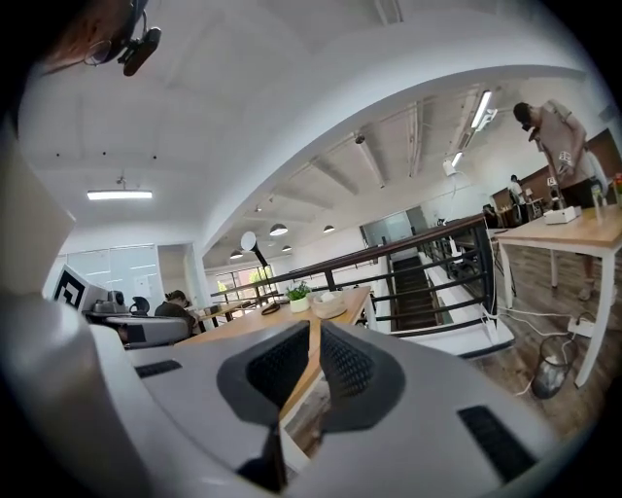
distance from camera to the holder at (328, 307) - 0.7m
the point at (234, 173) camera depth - 2.2m
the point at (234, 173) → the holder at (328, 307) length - 2.6m
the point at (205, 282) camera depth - 3.3m
